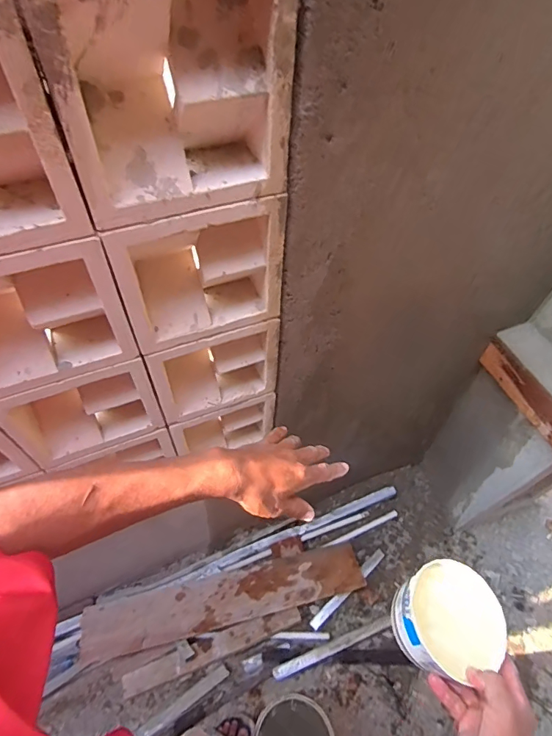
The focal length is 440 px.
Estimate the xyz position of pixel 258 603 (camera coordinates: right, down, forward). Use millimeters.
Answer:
(-46, 628, 1194)

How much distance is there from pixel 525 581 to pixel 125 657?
1.120 meters

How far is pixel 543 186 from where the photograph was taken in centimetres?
64.1

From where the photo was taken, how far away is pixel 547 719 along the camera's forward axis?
1.132 meters

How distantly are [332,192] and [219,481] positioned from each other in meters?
0.337

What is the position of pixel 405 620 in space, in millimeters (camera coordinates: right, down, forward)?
(146, 284, 506)

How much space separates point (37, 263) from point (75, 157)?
11.7 centimetres

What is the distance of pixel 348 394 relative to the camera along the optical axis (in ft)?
3.055

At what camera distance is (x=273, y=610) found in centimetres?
119.4

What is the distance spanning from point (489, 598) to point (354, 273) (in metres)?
0.432

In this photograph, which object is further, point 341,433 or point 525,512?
point 525,512

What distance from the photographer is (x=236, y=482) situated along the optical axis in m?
0.433

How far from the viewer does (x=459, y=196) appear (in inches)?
23.32

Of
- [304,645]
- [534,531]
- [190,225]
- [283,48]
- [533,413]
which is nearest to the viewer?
[283,48]

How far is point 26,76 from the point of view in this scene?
1.012 ft

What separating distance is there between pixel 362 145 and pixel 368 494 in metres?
1.154

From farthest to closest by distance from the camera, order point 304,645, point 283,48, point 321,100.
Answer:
point 304,645, point 321,100, point 283,48

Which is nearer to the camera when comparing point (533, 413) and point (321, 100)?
point (321, 100)

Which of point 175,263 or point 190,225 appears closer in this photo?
point 190,225

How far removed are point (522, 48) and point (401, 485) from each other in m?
1.251

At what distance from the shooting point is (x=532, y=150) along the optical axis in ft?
1.875

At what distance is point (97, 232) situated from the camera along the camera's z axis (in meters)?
0.424

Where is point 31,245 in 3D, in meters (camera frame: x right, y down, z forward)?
(-0.226, -0.114, 0.407)
